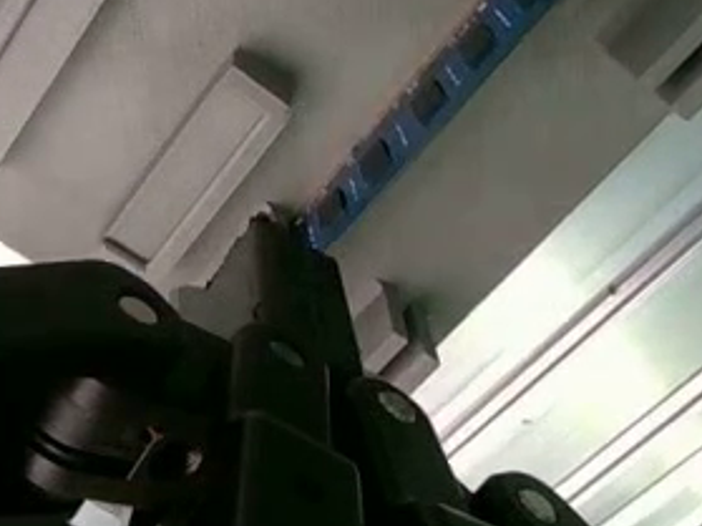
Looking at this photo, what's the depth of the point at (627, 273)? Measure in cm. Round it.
around 27 cm
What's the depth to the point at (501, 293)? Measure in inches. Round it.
around 11 in
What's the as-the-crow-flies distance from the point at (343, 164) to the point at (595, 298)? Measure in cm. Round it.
around 8 cm
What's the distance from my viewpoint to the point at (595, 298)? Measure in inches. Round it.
around 11 in
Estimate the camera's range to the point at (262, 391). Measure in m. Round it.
around 0.11 m
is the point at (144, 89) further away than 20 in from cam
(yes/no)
no
